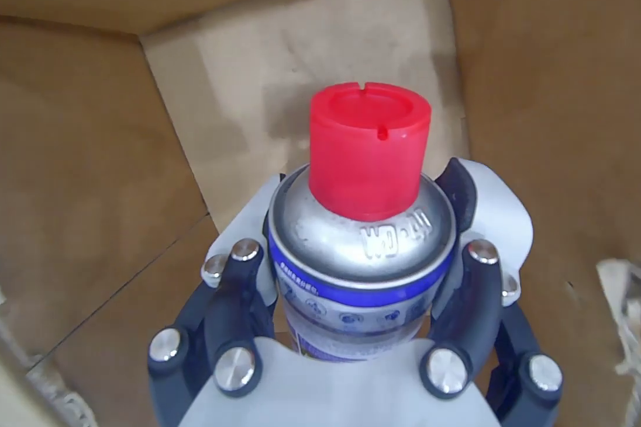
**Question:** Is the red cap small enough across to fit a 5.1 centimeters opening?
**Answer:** Yes

